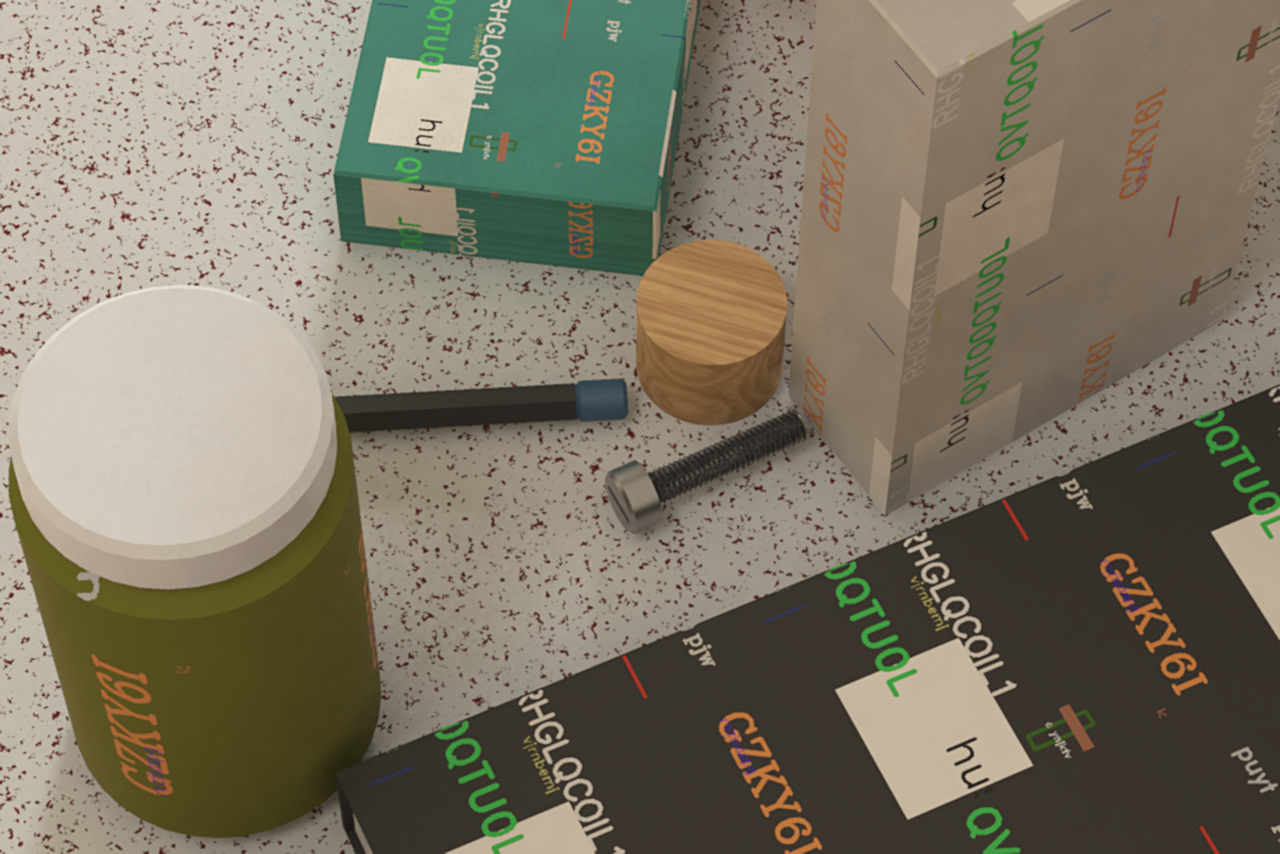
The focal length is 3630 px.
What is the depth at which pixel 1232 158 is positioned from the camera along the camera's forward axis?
78.1cm

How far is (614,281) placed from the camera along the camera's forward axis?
85.0 centimetres

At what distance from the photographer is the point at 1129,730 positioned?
758mm

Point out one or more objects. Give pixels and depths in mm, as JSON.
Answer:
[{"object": "jar", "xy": [197, 558], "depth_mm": 674}]

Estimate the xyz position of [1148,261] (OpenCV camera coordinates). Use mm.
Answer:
(111, -36, 796)

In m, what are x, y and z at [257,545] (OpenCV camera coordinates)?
(-0.071, 0.022, 0.679)

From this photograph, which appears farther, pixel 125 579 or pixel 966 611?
pixel 966 611

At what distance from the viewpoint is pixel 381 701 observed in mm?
792

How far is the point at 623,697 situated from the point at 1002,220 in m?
0.13

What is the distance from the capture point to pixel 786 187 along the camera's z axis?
0.86m

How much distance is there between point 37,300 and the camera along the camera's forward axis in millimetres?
847

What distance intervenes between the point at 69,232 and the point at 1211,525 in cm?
27.6

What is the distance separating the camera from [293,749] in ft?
2.44

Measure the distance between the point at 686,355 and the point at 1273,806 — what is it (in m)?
0.16

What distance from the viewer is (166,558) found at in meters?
0.67

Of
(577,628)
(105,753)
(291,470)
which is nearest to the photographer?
(291,470)

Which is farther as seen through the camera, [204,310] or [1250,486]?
[1250,486]

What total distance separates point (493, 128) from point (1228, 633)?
0.21 m
